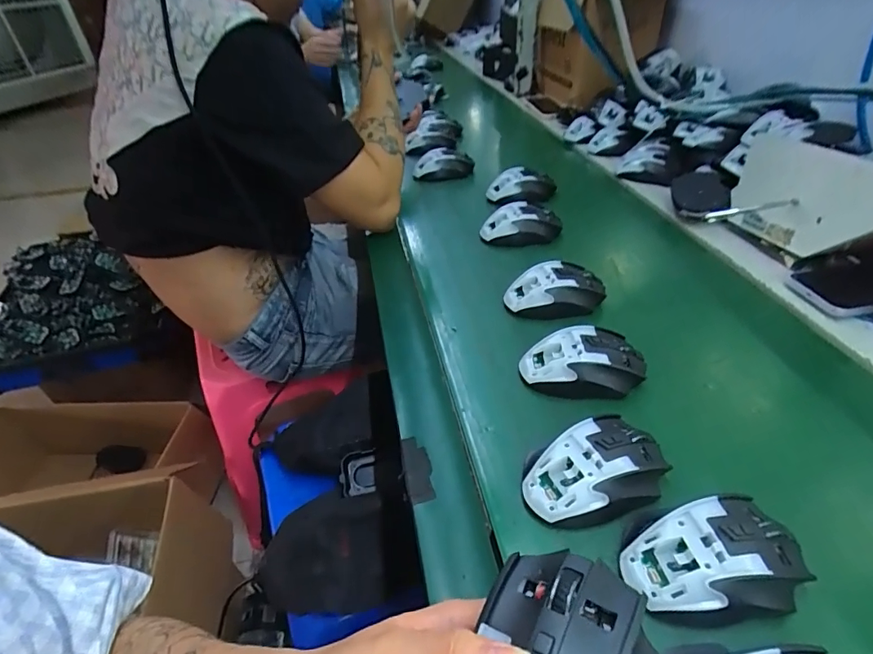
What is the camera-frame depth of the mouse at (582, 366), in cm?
44.5
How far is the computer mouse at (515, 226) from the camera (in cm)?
66.8
